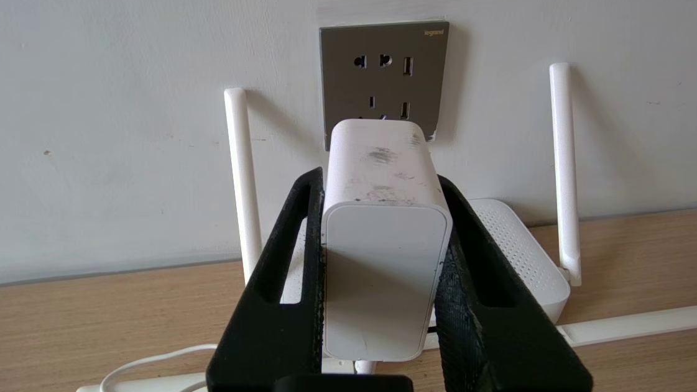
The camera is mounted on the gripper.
how far between the adapter at pixel 385,245 and the wall socket at pixel 385,78
Approximately 21.4cm.
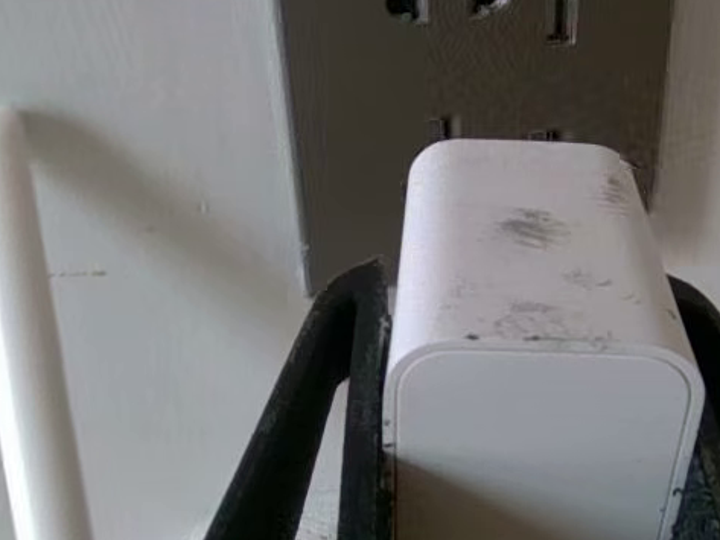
how far between the point at 312,60 and the white adapter at pixel 539,417
Approximately 13.2cm.
